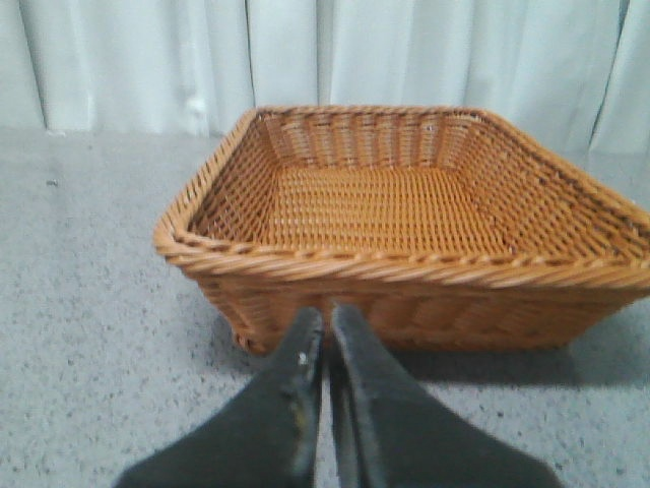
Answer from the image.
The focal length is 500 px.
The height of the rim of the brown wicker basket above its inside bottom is 5.7 centimetres.
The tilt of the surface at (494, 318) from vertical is 29°.
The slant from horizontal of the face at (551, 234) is 60°.
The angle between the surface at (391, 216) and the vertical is 88°.
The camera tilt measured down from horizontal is 26°.
